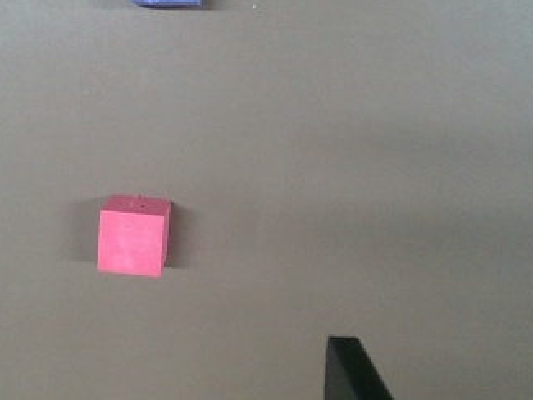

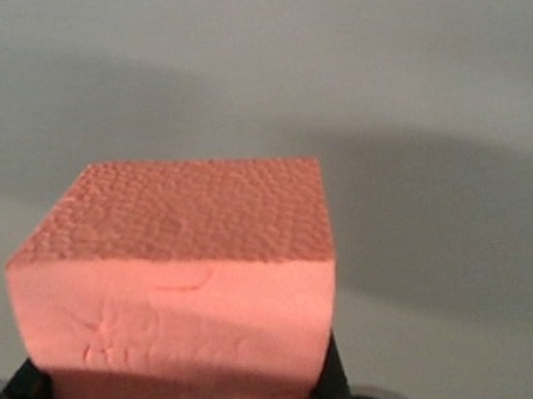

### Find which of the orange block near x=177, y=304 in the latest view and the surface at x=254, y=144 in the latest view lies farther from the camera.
the surface at x=254, y=144 in the latest view

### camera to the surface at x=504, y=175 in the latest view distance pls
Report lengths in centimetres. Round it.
27 centimetres

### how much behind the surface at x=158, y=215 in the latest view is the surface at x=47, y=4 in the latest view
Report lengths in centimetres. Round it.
13 centimetres

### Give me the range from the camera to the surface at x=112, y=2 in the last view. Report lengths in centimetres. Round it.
26 centimetres

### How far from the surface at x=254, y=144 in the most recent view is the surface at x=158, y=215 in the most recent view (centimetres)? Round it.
14 centimetres

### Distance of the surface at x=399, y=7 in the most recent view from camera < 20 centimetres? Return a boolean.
false

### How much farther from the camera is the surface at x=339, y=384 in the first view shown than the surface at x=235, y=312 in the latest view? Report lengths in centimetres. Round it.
3 centimetres

